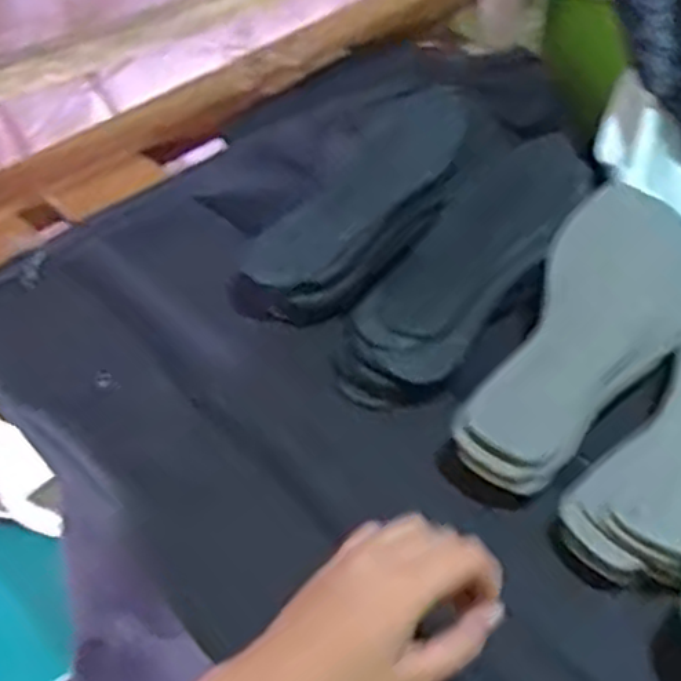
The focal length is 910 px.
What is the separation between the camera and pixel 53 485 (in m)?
0.852

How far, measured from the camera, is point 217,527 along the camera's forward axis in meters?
0.727

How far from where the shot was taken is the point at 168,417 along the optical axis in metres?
0.685

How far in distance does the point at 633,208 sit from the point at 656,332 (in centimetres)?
10.8

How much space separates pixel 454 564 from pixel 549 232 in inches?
12.65

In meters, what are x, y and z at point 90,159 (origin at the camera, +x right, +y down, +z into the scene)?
(-0.219, -0.165, 0.838)

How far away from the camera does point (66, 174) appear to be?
0.829 meters

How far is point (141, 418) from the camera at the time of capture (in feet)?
2.261

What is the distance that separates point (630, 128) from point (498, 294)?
27.3cm

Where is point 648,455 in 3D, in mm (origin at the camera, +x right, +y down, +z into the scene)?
(189, 70, 539)

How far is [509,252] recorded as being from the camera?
68.1 cm

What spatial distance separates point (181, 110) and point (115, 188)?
95 millimetres

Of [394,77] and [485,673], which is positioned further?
[394,77]

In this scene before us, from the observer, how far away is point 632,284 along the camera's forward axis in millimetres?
626

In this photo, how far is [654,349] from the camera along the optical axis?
2.004 ft

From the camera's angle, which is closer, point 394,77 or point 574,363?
point 574,363

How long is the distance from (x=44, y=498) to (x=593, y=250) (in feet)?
1.736

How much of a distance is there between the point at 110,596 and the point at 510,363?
41.9cm

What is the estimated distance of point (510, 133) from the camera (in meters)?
0.793

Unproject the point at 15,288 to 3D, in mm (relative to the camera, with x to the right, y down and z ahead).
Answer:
(-241, -42, 725)
